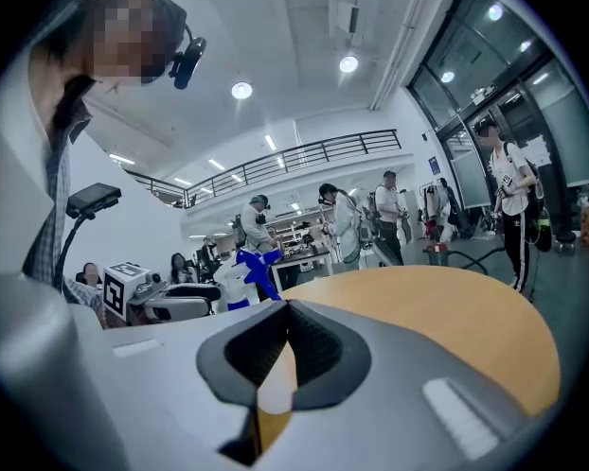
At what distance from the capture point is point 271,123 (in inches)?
118.13

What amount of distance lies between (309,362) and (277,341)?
25 mm

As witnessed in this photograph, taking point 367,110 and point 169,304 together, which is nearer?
point 169,304

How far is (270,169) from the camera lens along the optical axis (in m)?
3.298

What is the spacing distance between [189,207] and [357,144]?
4.789 meters

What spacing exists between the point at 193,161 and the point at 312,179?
350.4 centimetres

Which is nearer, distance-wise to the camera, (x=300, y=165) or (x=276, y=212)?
(x=300, y=165)

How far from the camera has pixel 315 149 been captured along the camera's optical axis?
3032 millimetres

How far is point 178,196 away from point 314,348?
493.8 centimetres

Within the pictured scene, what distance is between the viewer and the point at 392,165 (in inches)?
104.32

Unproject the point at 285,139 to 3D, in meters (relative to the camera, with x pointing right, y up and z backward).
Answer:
(-0.241, 2.570, -3.402)

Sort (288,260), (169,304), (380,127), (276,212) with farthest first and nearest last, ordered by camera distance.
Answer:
(276,212), (380,127), (288,260), (169,304)

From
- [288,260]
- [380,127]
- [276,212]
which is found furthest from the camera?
[276,212]

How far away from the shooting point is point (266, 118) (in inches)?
113.61

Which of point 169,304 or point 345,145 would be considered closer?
point 169,304

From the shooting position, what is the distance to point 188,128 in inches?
103.12

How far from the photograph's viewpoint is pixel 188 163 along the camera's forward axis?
342.4cm

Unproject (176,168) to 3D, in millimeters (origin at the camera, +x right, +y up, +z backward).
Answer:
(-3652, 2054, -3454)

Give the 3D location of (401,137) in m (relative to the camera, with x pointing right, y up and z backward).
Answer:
(2.539, 2.303, -2.505)

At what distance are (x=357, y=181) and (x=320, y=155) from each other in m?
1.120

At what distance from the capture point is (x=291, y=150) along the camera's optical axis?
313.8 cm

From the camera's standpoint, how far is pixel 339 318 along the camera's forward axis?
2.97 inches

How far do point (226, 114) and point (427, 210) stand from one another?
4944mm
